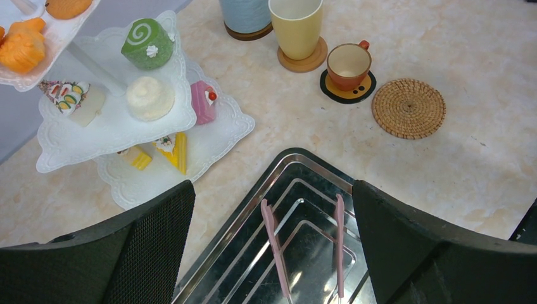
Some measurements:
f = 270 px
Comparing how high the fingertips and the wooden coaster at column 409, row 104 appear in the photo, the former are lower.
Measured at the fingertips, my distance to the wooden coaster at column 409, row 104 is 363 mm.
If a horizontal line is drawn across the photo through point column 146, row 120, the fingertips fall below it.
